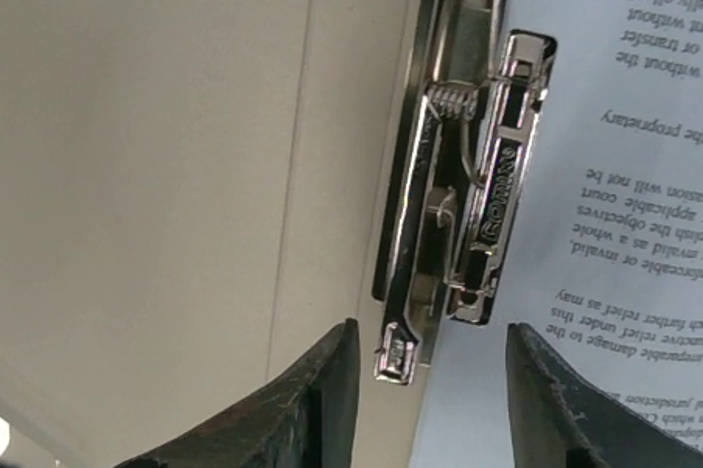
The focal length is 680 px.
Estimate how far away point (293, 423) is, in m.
0.090
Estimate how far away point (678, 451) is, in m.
0.081
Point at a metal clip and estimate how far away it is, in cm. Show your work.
Pixel: (479, 73)
Edges: (393, 154), (523, 179)
Apparent size = sqrt((523 - 393)^2 + (179 - 154)^2) = 132 px
True size ≈ 3.0 cm
Distance = focal length * true size / apparent size = 680 * 3.0 / 132 = 15.5 cm
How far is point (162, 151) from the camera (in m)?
0.154
